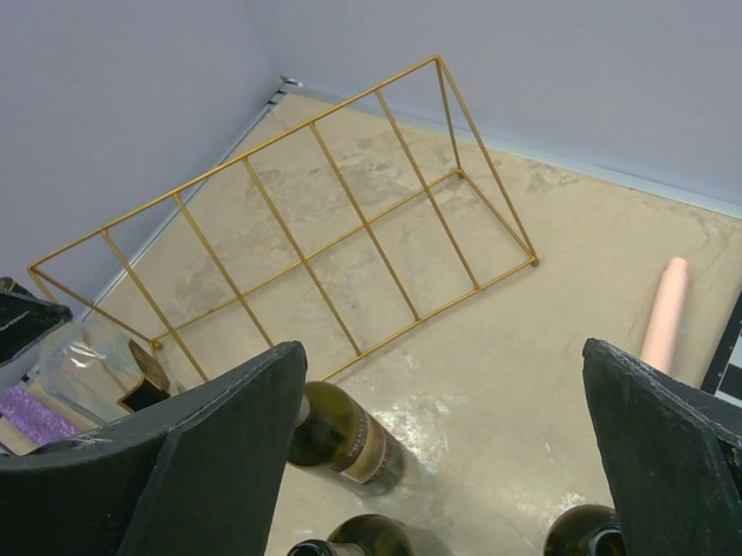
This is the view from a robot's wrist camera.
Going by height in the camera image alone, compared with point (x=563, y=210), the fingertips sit lower.
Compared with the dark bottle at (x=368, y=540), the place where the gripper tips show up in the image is higher.
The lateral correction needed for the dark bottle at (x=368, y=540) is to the left.
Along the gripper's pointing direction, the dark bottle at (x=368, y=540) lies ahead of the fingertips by 1.3 inches.
